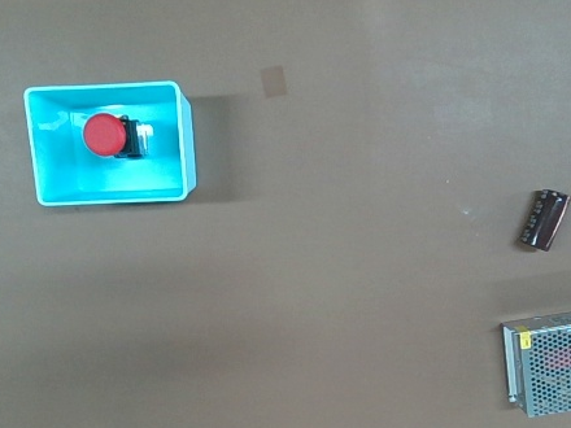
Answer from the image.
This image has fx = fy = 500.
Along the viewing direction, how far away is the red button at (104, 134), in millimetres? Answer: 454 millimetres
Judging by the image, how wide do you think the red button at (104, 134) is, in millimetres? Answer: 38 millimetres
